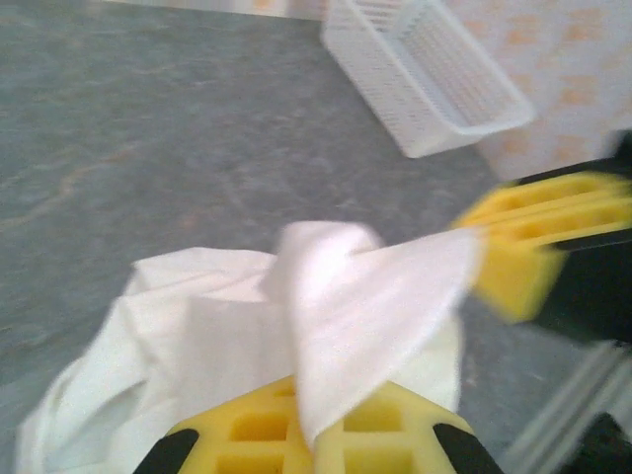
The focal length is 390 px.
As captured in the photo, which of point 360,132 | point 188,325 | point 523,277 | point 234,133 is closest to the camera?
point 523,277

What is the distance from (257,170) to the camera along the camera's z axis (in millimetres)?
464

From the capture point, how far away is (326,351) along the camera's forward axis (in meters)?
0.08

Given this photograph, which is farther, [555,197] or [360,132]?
[360,132]

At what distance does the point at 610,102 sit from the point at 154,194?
2.200 ft

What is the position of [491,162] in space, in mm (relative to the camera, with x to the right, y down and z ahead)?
(331, -139, 710)

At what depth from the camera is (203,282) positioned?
329 mm

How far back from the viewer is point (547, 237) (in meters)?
0.14

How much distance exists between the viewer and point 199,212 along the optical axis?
0.40 m

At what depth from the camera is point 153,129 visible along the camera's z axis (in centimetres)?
43.0

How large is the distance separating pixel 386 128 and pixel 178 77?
31.8 centimetres

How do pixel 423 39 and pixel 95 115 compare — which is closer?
pixel 95 115

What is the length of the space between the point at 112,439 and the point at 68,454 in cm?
2.8

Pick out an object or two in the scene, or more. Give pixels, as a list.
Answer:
- cloth (360,291)

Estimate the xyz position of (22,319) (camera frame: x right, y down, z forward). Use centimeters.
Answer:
(-22.0, 6.2, 29.2)

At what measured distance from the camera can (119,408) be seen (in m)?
0.29

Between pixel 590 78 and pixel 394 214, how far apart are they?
398 mm

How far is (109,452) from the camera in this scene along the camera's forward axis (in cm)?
26.9
